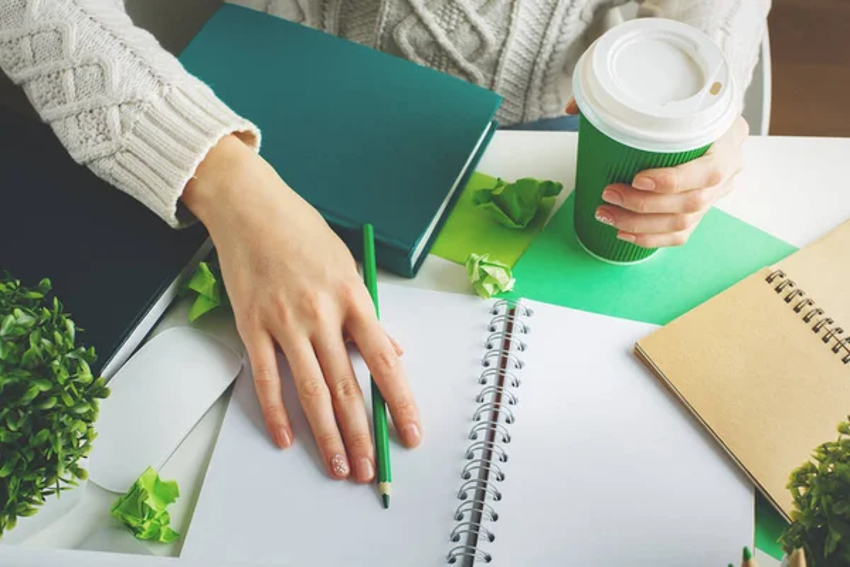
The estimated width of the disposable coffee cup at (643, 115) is seventy-eight millimetres.
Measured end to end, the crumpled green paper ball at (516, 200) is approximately fifty-two millimetres.
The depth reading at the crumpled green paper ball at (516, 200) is six hundred eighty millimetres.
